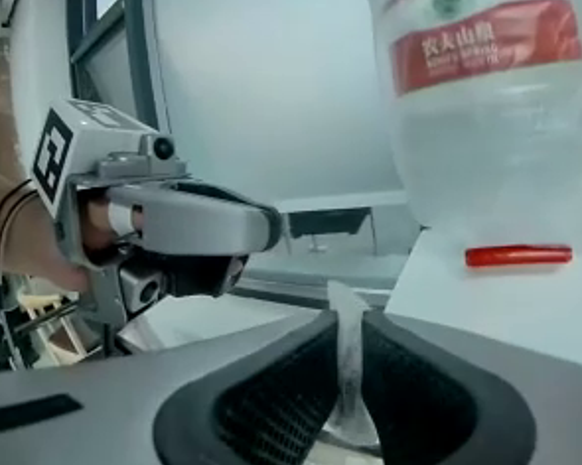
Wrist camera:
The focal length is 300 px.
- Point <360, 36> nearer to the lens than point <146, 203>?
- no
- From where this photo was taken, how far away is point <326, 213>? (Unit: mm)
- 1201 millimetres
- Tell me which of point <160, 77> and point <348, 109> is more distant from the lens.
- point <160, 77>
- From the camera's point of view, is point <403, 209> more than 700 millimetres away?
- yes
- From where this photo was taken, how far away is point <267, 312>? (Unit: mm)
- 1490 millimetres
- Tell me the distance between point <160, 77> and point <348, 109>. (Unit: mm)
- 1203 millimetres
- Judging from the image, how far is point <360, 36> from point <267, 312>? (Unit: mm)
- 1283 millimetres
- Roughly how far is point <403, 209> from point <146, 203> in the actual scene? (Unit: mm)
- 969 millimetres
